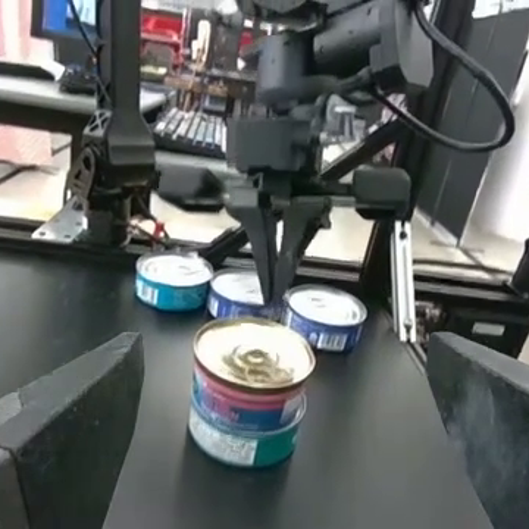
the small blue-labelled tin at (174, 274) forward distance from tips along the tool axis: 39.7 centimetres
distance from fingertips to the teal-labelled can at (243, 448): 23.5 centimetres
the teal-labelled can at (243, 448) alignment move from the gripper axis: Left by 1.2 centimetres and down by 16.8 centimetres
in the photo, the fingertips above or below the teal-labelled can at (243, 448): Above
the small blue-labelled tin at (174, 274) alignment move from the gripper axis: Left by 9.0 centimetres and down by 13.0 centimetres
